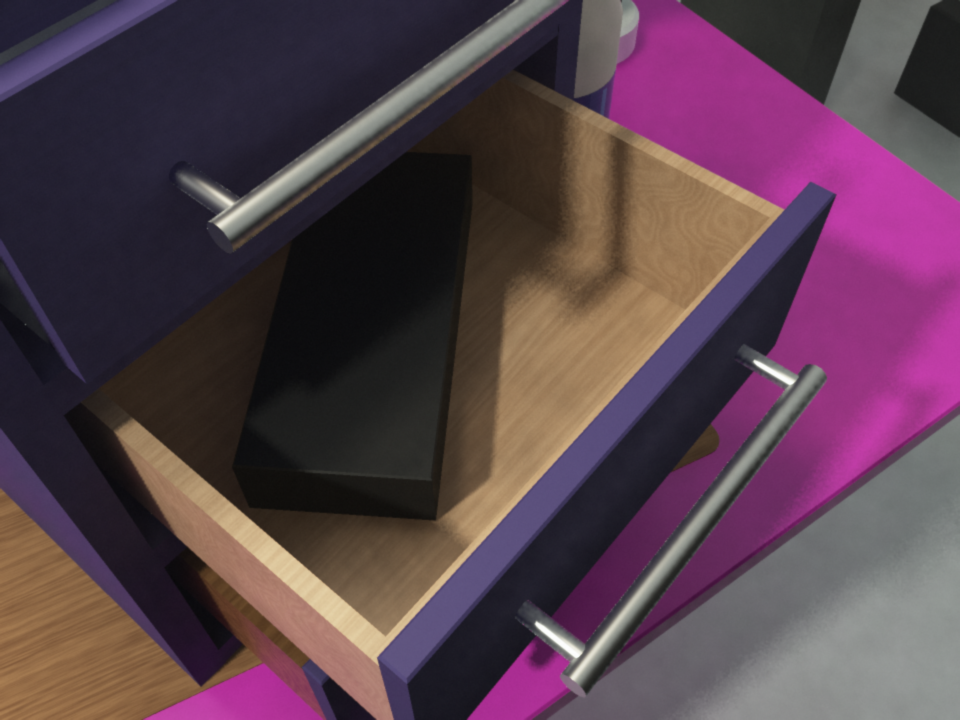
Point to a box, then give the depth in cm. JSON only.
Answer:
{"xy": [363, 350], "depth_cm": 42.2}

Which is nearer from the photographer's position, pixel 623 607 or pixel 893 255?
pixel 623 607

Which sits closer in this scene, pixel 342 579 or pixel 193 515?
pixel 193 515

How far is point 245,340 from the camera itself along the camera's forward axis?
0.472 meters

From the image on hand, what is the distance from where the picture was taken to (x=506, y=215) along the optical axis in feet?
1.713

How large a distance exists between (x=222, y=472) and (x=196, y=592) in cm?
10.9

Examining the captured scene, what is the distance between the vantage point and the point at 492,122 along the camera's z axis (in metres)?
0.489

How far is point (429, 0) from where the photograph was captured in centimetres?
33.9

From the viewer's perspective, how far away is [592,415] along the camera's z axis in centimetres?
34.7

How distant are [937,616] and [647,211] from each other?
1159mm

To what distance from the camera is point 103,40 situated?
24.5 cm

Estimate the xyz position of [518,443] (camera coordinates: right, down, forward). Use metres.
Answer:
(0.018, 0.038, 0.437)

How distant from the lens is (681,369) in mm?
336

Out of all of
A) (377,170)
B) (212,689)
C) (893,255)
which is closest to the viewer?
(377,170)

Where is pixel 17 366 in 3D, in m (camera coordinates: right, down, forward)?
(-0.143, 0.002, 0.295)

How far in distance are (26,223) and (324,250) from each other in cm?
20.8

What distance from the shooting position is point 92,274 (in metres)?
0.283

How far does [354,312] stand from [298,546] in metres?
0.107
